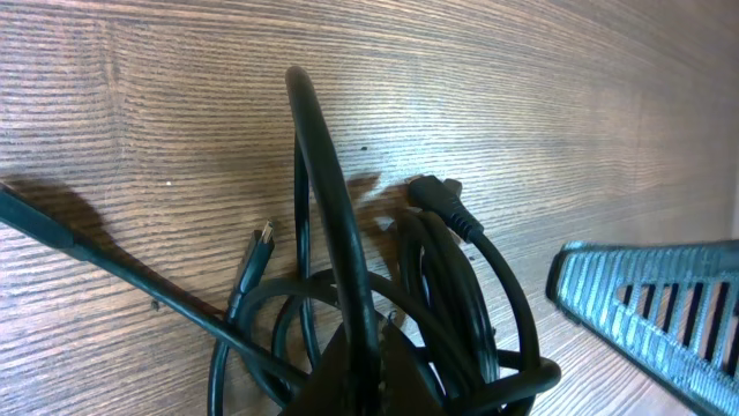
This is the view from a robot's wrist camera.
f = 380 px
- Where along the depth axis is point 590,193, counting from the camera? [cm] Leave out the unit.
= 32.3
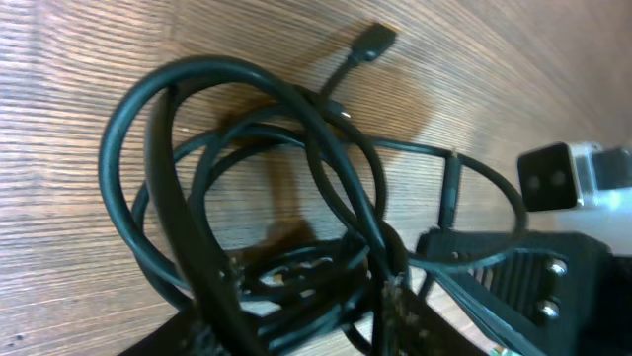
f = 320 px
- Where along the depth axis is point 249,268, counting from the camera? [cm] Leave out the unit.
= 18.7
